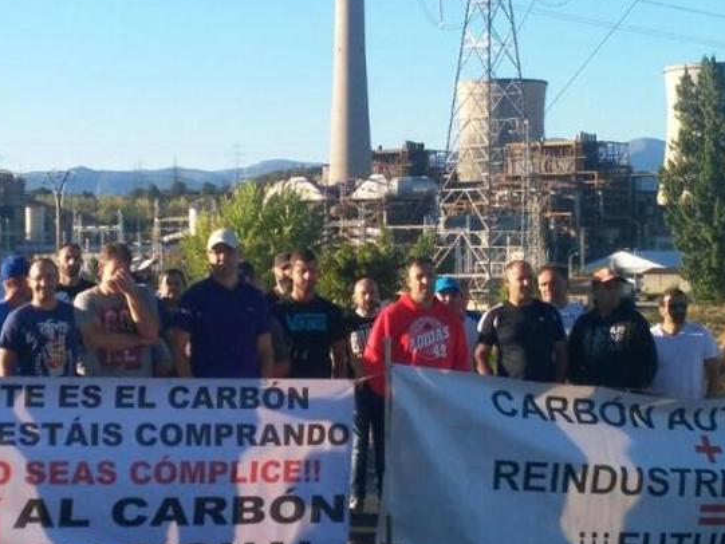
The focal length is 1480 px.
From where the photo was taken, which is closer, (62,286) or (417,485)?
(417,485)

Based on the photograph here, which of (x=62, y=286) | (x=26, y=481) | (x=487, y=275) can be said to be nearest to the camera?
(x=26, y=481)

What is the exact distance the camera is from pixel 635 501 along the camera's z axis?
8.31m

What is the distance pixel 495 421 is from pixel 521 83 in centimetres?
6736

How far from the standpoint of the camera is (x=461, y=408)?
826 centimetres

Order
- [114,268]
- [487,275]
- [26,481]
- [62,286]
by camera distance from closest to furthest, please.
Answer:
[26,481], [114,268], [62,286], [487,275]

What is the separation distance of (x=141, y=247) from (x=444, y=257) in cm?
1672

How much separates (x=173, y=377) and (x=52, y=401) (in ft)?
4.15

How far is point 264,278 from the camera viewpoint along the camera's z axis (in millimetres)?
54178

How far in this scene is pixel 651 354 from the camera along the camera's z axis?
394 inches

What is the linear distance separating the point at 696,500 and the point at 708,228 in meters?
50.2

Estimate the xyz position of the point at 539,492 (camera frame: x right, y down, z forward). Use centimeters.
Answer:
(98, 123, 825)

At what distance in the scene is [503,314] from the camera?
1012cm

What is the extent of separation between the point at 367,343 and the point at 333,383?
1.76 m

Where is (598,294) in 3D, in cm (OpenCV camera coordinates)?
(161, 15, 1018)

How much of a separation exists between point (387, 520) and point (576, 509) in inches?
41.6

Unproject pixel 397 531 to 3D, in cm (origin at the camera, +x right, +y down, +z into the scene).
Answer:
(19, 143, 814)

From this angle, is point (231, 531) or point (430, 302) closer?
point (231, 531)

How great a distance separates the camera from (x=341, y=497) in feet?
26.6

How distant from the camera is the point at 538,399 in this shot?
838 cm

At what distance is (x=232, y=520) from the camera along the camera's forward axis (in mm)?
7887

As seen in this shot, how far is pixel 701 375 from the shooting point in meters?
10.3

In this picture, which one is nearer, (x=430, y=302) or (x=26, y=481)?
(x=26, y=481)
